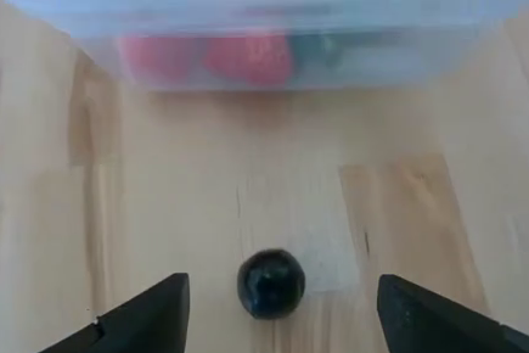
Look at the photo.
is the small dark round berry down or up from the leafy strawberry seen at x=249, y=59 in the photo? one word answer
down
Is the gripper to the left or right of the leafy strawberry seen at x=249, y=59 in the image?
right
Determine whether a 9cm forward translation of the gripper leaves the fingertips short of the point level with the leafy strawberry seen at x=249, y=59. Reply YES or NO.
NO
